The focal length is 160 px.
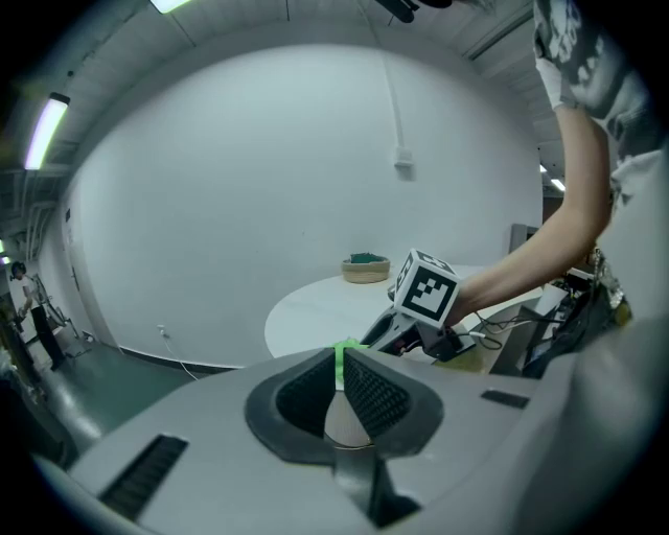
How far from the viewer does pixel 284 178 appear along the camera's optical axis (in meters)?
0.672

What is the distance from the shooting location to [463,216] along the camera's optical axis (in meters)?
0.805

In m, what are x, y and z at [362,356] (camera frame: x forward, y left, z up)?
(0.091, -0.017, -0.056)

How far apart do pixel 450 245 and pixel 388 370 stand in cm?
104.4

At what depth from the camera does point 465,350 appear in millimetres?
179

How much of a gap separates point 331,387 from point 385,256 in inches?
30.80

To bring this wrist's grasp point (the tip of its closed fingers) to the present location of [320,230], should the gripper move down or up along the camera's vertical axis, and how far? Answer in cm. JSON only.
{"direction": "up", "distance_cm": 23.9}

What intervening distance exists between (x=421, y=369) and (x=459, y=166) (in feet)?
3.875

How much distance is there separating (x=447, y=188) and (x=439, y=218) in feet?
0.640

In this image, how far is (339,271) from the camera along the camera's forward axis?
0.813 metres

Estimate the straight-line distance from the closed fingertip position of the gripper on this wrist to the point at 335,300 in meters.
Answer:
0.429

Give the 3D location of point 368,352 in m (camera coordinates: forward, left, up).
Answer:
(0.097, -0.022, -0.057)

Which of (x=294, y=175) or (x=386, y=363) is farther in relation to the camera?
(x=294, y=175)

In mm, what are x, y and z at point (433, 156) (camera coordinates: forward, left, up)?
(695, -551, 636)

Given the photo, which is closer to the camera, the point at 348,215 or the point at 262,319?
the point at 348,215

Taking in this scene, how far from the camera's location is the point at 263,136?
0.602m

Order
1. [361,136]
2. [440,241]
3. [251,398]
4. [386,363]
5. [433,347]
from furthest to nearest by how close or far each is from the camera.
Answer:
1. [440,241]
2. [361,136]
3. [433,347]
4. [386,363]
5. [251,398]

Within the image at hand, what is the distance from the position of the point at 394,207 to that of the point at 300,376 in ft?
2.771

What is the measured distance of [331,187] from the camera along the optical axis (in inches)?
27.75

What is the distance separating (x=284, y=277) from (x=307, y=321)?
0.423 metres

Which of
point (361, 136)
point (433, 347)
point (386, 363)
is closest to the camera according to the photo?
point (386, 363)

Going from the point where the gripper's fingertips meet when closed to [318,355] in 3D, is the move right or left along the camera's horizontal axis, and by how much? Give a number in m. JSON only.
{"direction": "left", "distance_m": 0.019}

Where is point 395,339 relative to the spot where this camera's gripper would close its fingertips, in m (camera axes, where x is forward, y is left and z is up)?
(0.089, -0.075, -0.045)

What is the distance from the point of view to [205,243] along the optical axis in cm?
70.2

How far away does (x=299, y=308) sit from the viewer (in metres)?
0.494

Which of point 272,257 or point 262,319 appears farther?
point 262,319

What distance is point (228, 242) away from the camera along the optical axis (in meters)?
0.716
